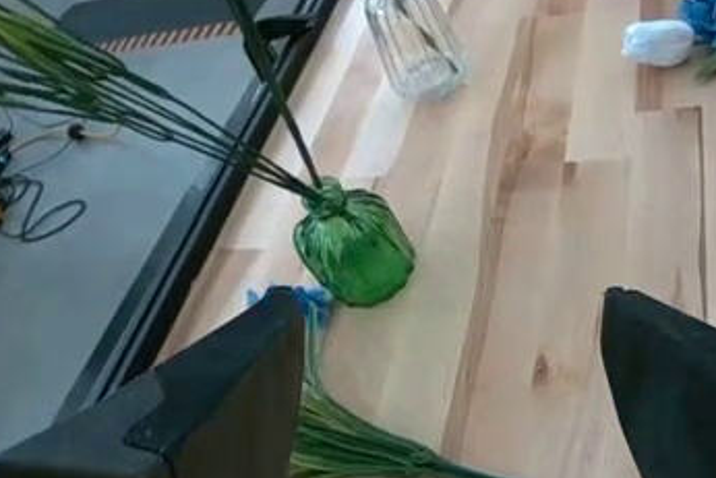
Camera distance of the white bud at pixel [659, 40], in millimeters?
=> Roughly 467 millimeters
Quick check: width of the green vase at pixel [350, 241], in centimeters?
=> Roughly 8.3 centimeters
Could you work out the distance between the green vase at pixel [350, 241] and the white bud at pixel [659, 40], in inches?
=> Roughly 10.1 inches
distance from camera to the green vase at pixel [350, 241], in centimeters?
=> Roughly 41.4 centimeters
